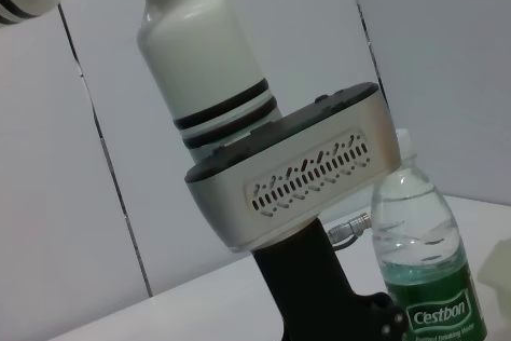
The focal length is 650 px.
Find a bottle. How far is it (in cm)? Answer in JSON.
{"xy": [418, 243], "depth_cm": 43.7}
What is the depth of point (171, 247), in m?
0.869
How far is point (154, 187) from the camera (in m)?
0.862
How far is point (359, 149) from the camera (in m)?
0.338
